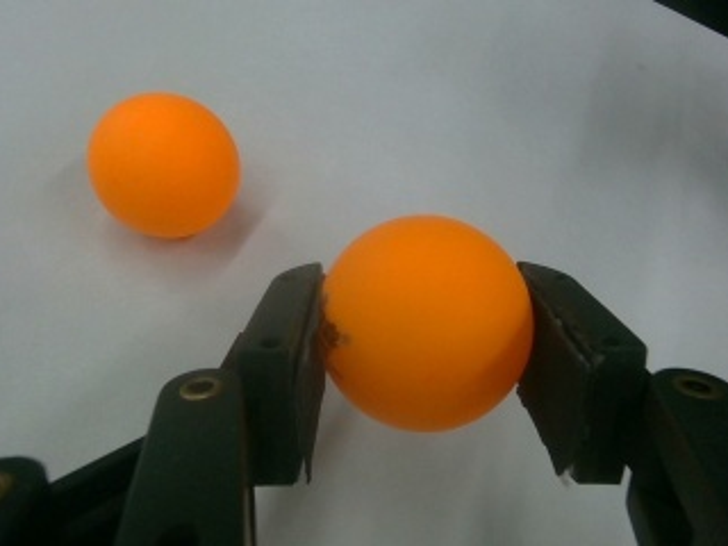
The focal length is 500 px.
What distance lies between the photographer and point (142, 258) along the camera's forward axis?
0.146 meters

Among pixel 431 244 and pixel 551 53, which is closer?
pixel 431 244

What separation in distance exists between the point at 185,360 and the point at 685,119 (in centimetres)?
26.8

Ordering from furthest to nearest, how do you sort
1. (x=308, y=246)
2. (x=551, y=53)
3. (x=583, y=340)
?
(x=551, y=53) > (x=308, y=246) > (x=583, y=340)

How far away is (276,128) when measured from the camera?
0.606 ft

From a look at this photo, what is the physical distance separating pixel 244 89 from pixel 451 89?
9.1cm

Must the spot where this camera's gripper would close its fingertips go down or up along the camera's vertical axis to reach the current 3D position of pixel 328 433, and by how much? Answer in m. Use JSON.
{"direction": "down", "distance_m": 0.035}

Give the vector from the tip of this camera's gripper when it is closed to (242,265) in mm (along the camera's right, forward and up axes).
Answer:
(-48, 38, 10)

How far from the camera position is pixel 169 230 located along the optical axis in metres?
0.135

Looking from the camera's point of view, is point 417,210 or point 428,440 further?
point 417,210

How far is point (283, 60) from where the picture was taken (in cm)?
20.6

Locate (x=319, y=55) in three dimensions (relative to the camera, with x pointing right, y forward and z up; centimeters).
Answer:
(-1.9, 21.3, 9.4)

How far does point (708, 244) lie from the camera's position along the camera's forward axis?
0.680ft

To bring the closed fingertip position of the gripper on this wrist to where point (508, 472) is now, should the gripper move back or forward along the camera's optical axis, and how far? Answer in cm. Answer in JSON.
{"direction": "forward", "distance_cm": 2.2}

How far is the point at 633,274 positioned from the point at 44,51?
9.26 inches

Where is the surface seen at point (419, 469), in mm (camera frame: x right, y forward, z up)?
(15, 131, -53)

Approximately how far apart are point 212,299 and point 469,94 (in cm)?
14.9

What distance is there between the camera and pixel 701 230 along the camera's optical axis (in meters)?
0.211

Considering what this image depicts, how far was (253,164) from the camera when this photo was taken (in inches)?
6.83

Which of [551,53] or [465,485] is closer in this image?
[465,485]

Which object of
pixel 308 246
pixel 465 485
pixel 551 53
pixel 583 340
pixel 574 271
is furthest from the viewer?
pixel 551 53

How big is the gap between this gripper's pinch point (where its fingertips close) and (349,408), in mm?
40

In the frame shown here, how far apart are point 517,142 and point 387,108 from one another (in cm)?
5.8

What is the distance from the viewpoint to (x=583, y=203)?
0.202 meters

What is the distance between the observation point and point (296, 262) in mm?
157

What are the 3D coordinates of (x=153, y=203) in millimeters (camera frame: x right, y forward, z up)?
(-54, 128, 18)

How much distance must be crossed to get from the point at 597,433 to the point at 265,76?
181 mm
